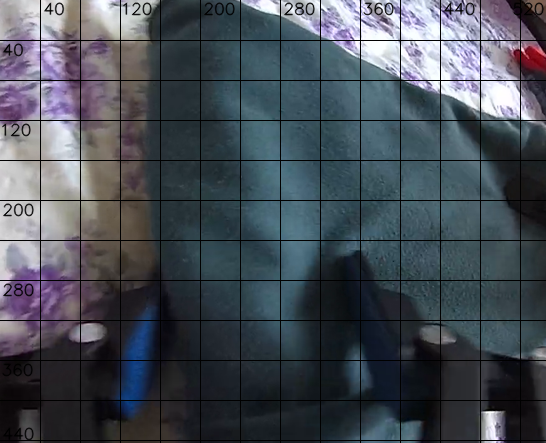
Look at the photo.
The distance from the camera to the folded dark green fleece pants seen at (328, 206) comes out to 13 centimetres.
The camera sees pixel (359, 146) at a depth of 14 centimetres.
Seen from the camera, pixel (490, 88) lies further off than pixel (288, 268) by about 23 centimetres.
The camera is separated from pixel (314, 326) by 10 centimetres.
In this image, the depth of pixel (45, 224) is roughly 10 centimetres.
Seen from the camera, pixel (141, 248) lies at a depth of 11 centimetres.
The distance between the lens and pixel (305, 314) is 10 centimetres.
